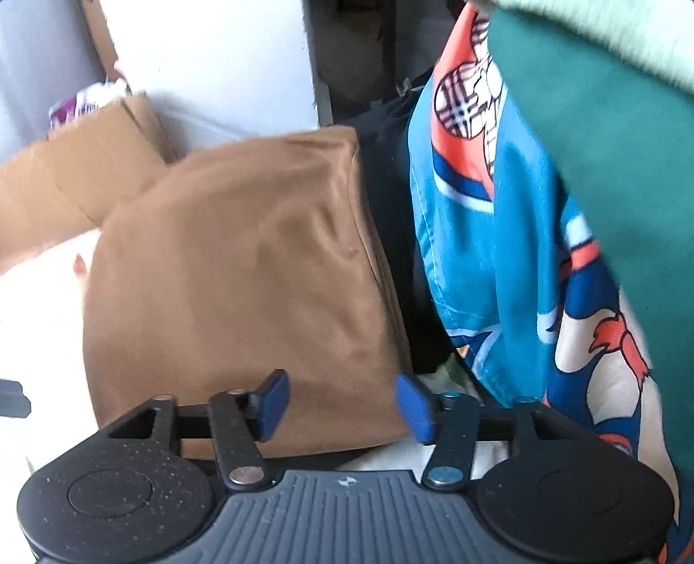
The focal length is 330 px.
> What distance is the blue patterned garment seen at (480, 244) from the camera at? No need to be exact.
Maybe 0.19 m.
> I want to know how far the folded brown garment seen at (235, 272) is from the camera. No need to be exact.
Maybe 0.24 m.
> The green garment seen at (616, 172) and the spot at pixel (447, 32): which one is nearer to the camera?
The green garment seen at (616, 172) is closer to the camera.
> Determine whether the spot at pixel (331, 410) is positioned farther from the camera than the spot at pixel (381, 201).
nope
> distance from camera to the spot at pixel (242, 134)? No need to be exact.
The depth is 0.40 m.
